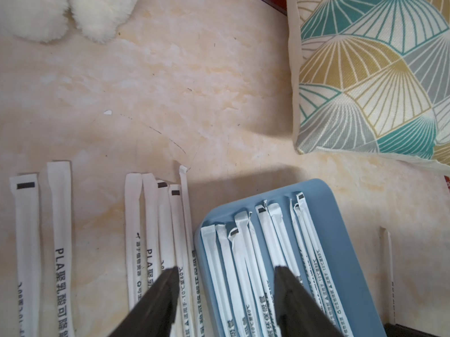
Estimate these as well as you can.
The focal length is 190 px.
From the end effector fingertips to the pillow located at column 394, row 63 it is 25.3 centimetres.
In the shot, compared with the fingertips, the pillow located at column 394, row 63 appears higher.
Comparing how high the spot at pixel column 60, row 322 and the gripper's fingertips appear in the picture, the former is lower.
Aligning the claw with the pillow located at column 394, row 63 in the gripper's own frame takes 17.4 centimetres right and 9.0 centimetres up.
